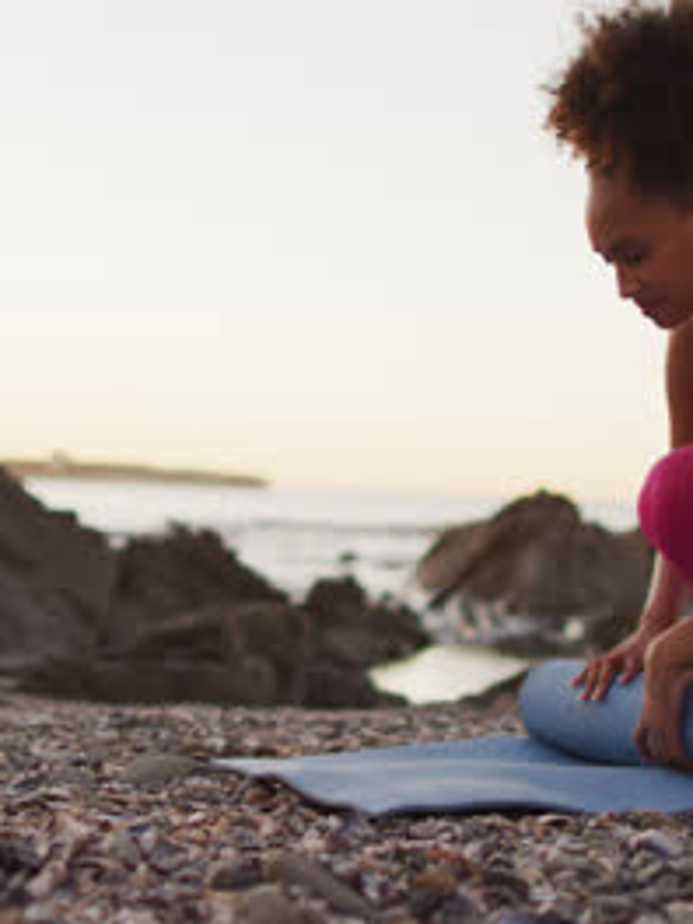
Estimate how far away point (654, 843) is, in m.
2.725
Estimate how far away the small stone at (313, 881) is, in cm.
240.2
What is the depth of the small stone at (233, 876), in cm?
245.7
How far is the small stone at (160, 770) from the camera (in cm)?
364.3
